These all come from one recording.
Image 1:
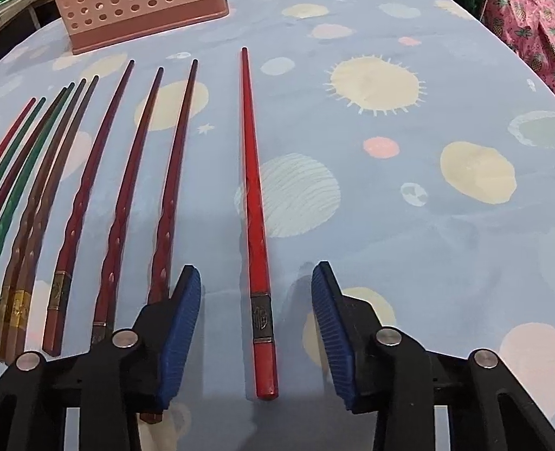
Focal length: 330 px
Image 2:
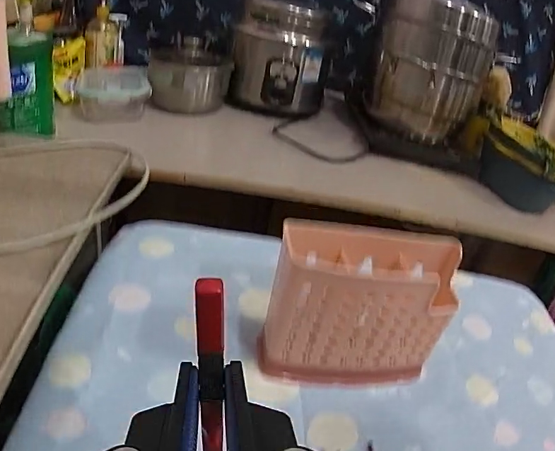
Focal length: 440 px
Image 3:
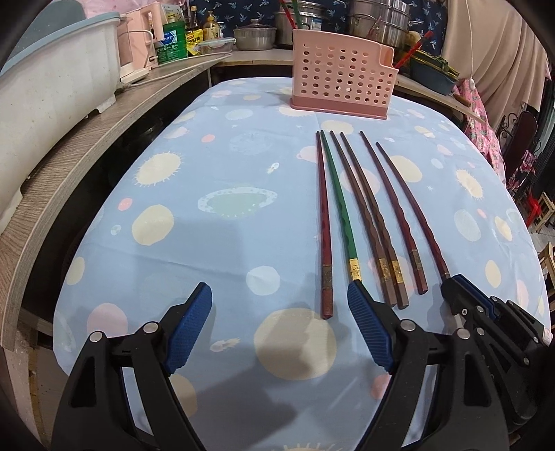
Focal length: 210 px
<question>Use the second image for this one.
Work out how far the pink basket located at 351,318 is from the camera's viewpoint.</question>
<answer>Roughly 0.379 metres from the viewpoint.</answer>
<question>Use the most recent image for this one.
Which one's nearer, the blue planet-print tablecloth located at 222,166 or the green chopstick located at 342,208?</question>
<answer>Closer: the green chopstick</answer>
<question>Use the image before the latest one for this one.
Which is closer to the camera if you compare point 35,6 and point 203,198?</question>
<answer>Point 203,198.</answer>
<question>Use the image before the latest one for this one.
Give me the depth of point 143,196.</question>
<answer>Roughly 0.719 metres.</answer>
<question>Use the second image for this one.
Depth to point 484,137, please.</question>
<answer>Close to 0.905 metres.</answer>
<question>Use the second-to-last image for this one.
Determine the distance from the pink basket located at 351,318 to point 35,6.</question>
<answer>Close to 1.043 metres.</answer>
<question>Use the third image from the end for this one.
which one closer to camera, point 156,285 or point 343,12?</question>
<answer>Point 156,285, I think.</answer>
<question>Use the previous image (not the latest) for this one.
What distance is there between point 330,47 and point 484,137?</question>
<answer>Best guess: 0.402 metres.</answer>
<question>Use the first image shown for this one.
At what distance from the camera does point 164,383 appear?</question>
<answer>Approximately 0.071 metres.</answer>
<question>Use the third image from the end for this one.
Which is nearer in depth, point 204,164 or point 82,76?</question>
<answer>Point 204,164 is nearer the lens.</answer>
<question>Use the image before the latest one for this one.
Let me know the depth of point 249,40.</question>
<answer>The depth is 0.868 metres.</answer>
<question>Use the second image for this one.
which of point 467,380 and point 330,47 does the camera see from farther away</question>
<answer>It's point 330,47.</answer>
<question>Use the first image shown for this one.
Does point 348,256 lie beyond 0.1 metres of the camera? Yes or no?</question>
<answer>Yes</answer>
